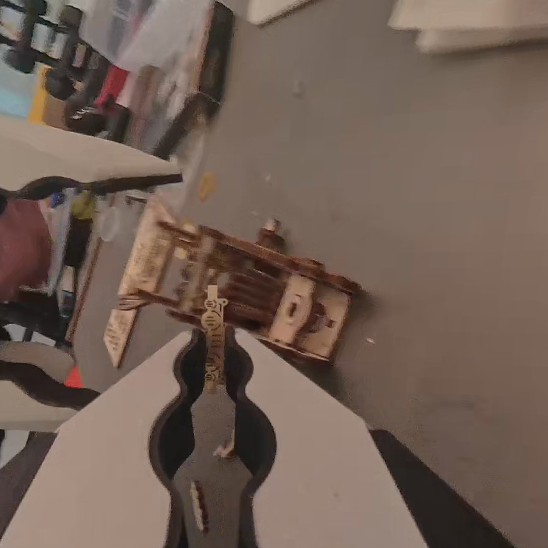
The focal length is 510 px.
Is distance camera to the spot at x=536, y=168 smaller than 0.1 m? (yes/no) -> No
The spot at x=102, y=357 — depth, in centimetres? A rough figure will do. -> 56 cm
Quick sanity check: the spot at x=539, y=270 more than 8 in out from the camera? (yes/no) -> No
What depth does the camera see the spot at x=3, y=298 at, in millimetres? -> 225 mm
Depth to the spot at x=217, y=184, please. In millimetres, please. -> 402 mm
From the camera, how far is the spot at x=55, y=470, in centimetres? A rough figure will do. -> 8 cm
